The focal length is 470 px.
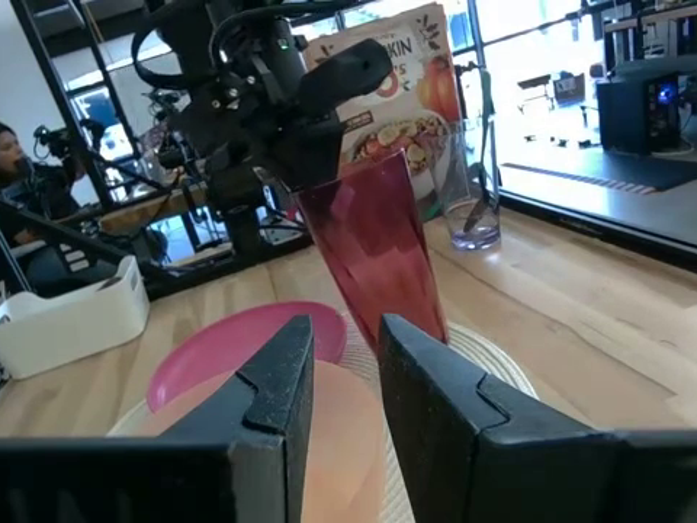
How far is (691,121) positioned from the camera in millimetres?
3501

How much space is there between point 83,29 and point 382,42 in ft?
9.917

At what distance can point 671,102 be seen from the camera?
312.8 cm

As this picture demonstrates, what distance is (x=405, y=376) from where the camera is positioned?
84 millimetres

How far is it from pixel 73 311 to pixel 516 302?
1.684 feet

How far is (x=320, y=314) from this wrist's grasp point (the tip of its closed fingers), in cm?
38.5

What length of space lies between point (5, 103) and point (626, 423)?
4.049m

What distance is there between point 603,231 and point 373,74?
1.131 feet

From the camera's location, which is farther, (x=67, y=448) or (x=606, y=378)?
(x=606, y=378)

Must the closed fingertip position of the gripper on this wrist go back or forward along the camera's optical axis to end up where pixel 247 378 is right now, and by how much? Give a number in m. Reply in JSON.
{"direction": "back", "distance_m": 0.037}

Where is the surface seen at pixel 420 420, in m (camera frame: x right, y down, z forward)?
(0.012, 0.026, 0.078)

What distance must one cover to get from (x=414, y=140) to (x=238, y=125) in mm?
379

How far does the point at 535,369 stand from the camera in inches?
14.39

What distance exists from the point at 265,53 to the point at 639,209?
2.677 metres

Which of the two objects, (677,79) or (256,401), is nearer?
(256,401)

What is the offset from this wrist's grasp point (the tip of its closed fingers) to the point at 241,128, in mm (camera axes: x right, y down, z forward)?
(-82, -118, 238)

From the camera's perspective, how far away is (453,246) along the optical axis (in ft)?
2.022

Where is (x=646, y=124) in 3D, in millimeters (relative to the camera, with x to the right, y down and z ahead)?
(1898, -877, 3145)

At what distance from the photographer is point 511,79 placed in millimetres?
4699

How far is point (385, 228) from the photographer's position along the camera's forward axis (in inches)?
12.73

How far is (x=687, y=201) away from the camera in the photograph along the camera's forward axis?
2463mm

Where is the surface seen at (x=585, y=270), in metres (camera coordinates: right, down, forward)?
(0.231, 0.009, 0.479)

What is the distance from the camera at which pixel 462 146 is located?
1.766ft

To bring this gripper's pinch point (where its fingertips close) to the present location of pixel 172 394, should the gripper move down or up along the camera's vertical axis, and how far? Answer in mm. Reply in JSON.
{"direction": "down", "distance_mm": 107}

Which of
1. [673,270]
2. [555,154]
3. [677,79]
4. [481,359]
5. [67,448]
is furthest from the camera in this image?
[555,154]

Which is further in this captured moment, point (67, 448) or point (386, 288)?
point (386, 288)

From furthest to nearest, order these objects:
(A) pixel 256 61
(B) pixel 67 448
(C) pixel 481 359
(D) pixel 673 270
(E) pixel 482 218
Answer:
(E) pixel 482 218 > (D) pixel 673 270 > (C) pixel 481 359 > (A) pixel 256 61 > (B) pixel 67 448
